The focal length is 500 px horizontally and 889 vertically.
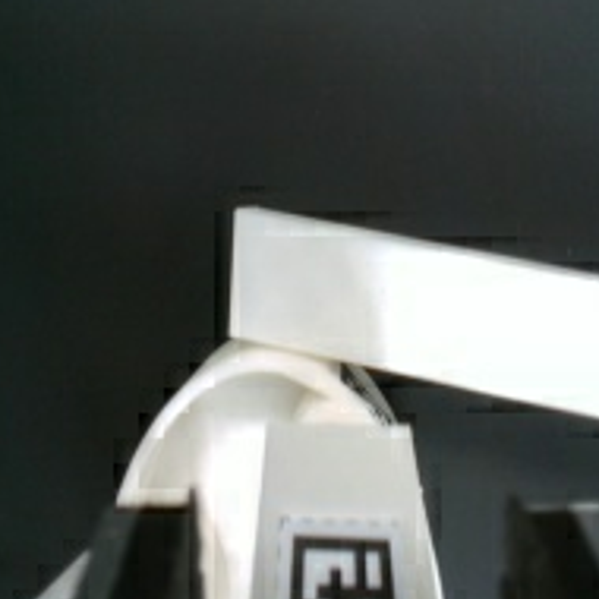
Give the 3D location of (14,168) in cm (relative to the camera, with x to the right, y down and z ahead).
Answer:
(-9.8, -2.5, 17.6)

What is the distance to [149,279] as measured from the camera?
0.173 meters

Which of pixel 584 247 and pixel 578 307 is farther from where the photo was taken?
pixel 584 247

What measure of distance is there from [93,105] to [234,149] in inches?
1.93

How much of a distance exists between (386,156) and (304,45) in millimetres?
34

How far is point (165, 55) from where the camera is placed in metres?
0.168

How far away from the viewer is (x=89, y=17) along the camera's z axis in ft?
0.557

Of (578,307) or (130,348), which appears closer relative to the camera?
(578,307)

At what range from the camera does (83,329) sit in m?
0.177

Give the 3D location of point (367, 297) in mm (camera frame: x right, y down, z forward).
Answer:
(19, 0, 135)

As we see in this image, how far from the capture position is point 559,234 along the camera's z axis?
0.521ft

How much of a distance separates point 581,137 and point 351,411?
0.091 m

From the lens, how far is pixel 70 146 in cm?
17.3

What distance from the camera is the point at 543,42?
0.511 feet

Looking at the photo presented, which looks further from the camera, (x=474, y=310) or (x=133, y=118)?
(x=133, y=118)

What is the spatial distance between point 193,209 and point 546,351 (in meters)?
0.112

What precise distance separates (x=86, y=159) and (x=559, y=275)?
150mm

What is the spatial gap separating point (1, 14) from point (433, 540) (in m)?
0.178

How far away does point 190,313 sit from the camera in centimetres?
17.2

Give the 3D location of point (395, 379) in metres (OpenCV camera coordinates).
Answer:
(0.032, 0.015, 0.167)

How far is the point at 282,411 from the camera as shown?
0.158 meters
